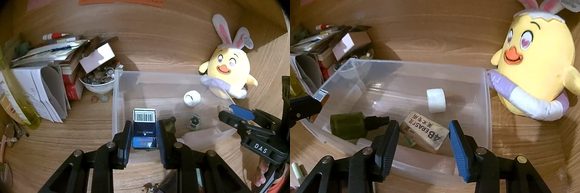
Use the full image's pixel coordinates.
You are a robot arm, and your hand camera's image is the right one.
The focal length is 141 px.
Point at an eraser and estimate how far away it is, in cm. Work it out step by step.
Location: (424, 132)
Opposite edges: (404, 119), (443, 142)
Span in pixels = √((443 - 404)² + (142 - 119)²) = 45 px
True span ≈ 3.9 cm
Depth = focal length · true span / span in pixels = 141 · 3.9 / 45 = 12.2 cm
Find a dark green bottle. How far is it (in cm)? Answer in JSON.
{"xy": [352, 125], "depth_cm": 17.7}
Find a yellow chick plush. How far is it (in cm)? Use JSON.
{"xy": [539, 65], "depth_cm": 13.3}
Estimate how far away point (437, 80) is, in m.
0.236
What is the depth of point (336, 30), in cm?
29.5
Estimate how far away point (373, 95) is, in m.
0.286
